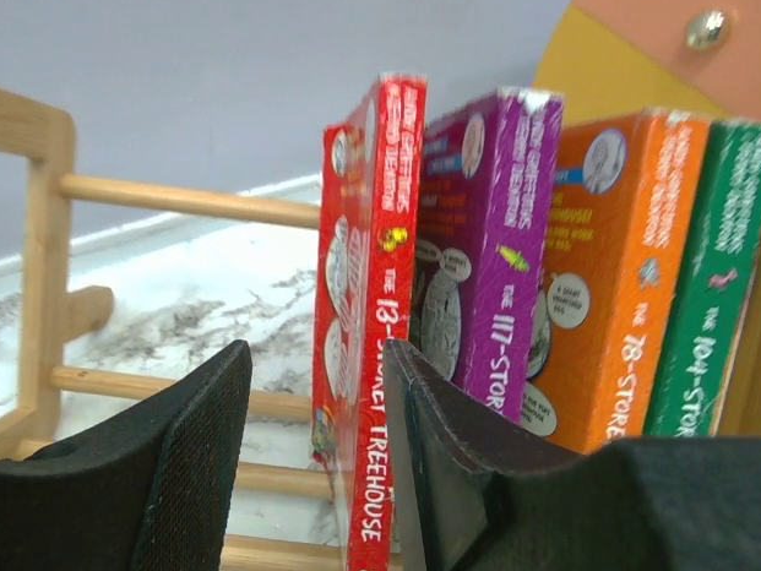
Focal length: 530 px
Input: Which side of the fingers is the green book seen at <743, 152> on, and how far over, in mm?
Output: 143 mm to the right
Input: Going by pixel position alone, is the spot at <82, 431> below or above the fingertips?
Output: below
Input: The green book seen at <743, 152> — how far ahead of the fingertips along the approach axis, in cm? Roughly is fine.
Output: around 6 cm
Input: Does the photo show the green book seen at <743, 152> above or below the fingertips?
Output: above
